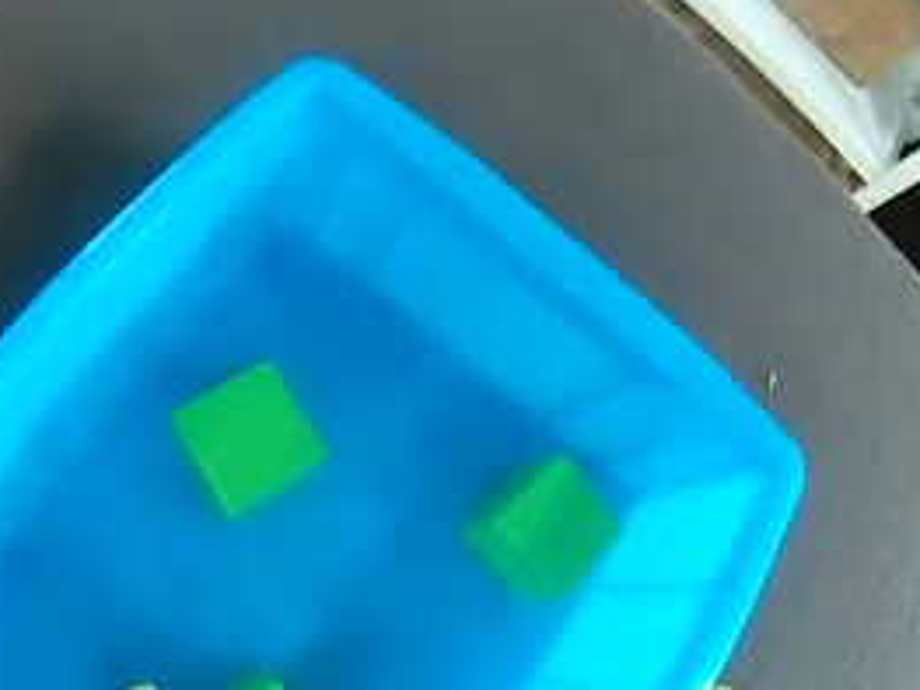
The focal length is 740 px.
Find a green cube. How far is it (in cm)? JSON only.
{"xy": [246, 432], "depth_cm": 17.4}
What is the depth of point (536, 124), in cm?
26.3
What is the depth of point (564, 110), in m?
0.269
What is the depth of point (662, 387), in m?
0.187
